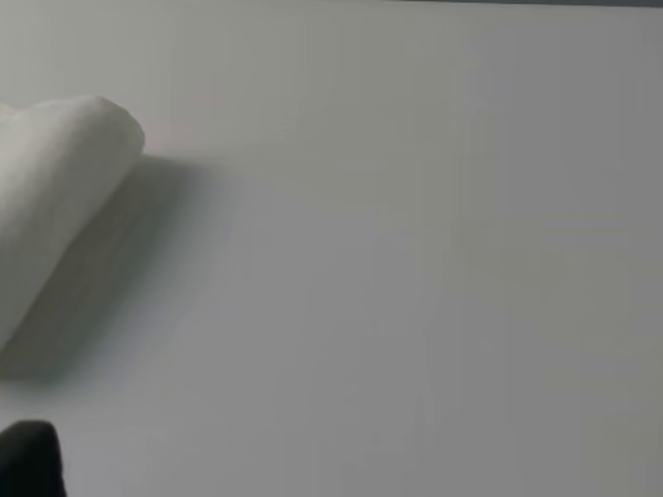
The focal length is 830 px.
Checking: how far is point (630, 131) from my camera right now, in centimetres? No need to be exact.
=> 53 centimetres.
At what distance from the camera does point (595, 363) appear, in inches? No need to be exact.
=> 17 inches.
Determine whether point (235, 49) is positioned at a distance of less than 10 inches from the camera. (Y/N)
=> N.
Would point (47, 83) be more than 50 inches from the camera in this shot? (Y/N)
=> N.
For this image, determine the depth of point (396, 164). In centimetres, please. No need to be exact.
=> 53 centimetres.
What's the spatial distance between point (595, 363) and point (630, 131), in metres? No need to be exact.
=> 0.18 metres.
